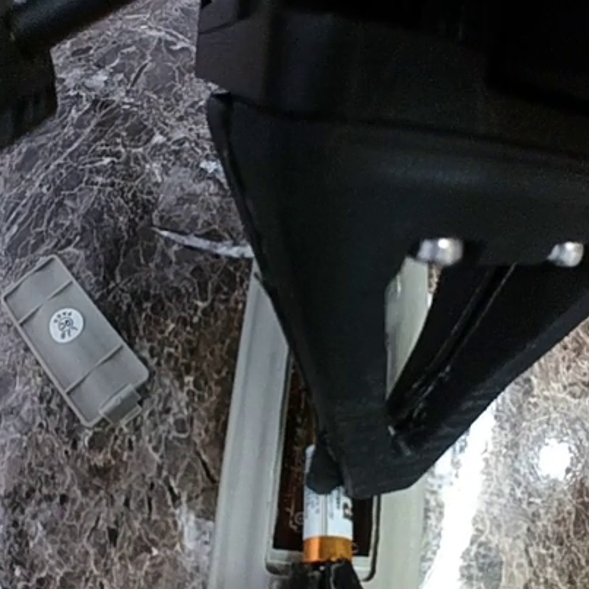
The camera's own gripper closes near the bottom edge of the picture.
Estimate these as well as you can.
Current distance from fingertips to the grey cover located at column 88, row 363?
about 0.088 m
